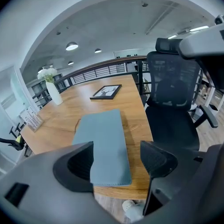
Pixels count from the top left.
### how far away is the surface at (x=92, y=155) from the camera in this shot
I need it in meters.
It's about 0.082 meters away.

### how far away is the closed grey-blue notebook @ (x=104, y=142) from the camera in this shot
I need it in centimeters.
Roughly 16.4 centimeters.

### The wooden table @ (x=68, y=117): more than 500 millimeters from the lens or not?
nope

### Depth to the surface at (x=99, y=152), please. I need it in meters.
About 0.143 meters from the camera.

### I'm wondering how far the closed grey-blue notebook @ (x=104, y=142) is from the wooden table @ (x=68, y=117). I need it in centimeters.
Approximately 25.3 centimeters.

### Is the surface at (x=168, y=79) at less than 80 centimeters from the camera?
yep

